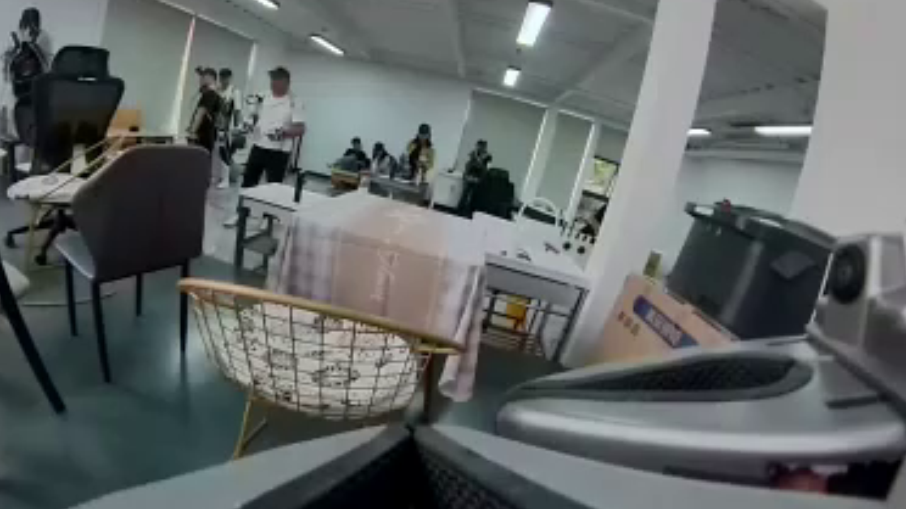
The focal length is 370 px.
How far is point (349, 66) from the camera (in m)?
5.185
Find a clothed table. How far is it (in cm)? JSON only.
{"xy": [393, 259], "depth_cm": 109.3}
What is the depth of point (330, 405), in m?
0.613
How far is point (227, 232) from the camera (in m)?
2.800
